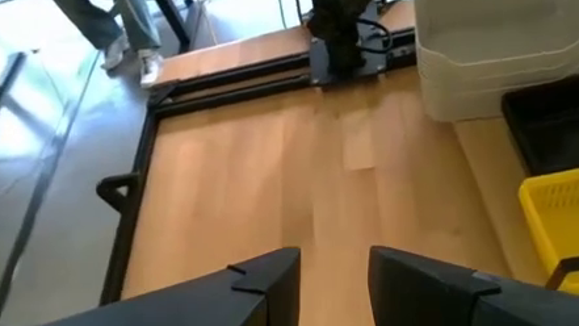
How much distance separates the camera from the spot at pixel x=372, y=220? 0.570 m
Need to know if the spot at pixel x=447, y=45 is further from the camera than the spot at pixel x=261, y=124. no
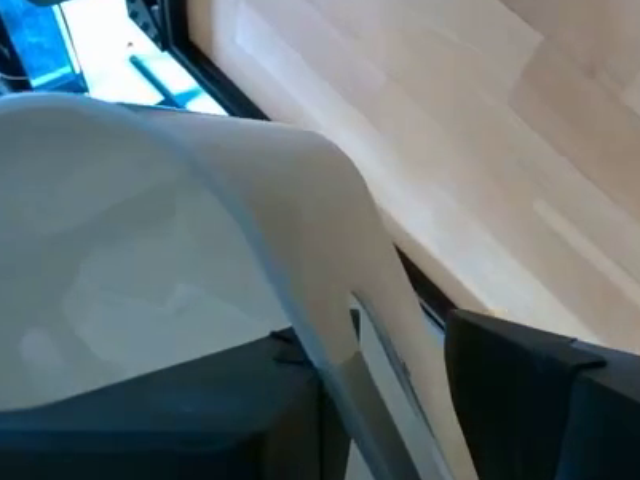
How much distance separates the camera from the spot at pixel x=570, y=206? 0.304 m
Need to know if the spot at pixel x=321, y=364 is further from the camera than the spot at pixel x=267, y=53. no
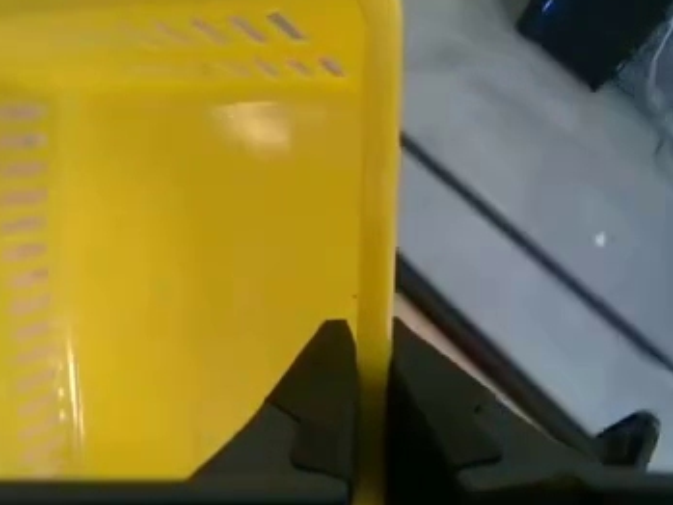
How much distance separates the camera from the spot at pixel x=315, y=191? 0.153 m
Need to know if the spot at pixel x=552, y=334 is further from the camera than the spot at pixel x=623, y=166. no
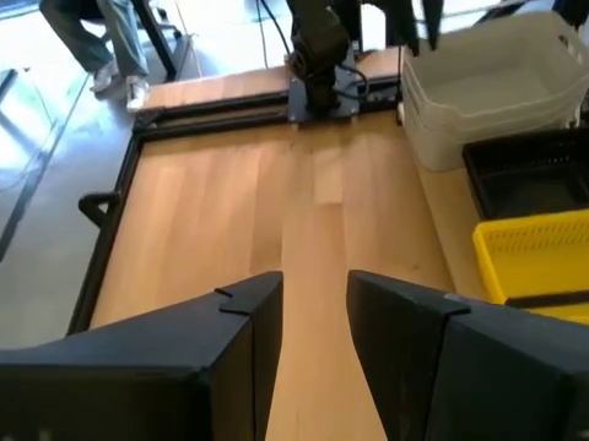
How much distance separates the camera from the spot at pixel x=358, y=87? 0.744 m
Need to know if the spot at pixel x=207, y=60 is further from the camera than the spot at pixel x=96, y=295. yes
